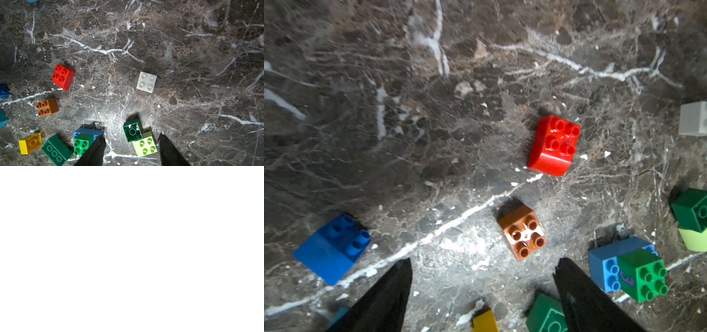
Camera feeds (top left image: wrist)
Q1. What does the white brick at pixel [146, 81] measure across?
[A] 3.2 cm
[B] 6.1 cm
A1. [A] 3.2 cm

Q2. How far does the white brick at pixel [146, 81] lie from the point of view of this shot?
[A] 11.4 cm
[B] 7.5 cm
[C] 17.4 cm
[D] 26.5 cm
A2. [C] 17.4 cm

